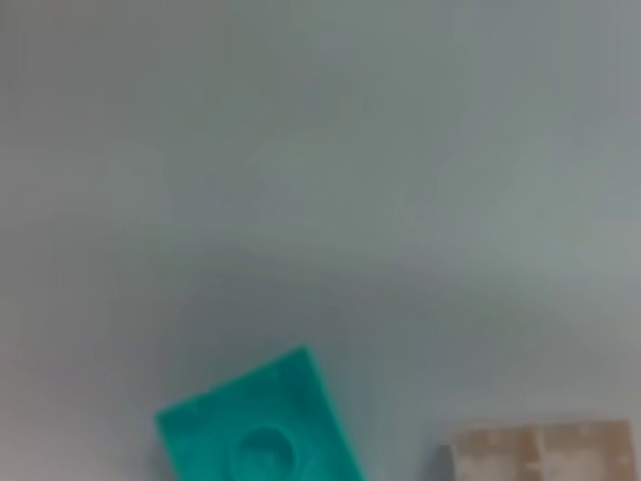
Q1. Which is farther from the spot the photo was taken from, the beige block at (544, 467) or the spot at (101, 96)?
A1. spot at (101, 96)

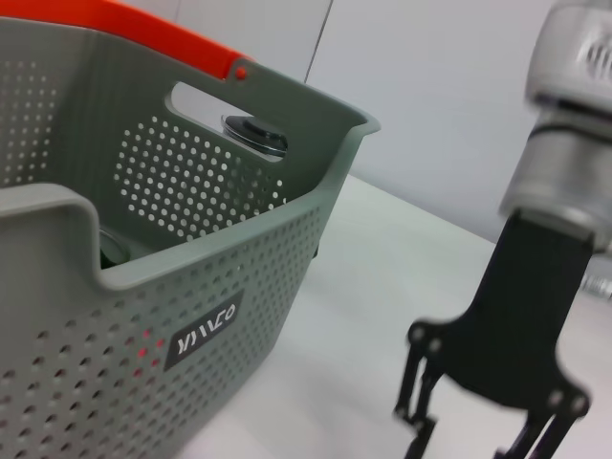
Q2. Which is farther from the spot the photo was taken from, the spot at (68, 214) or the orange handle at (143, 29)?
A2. orange handle at (143, 29)

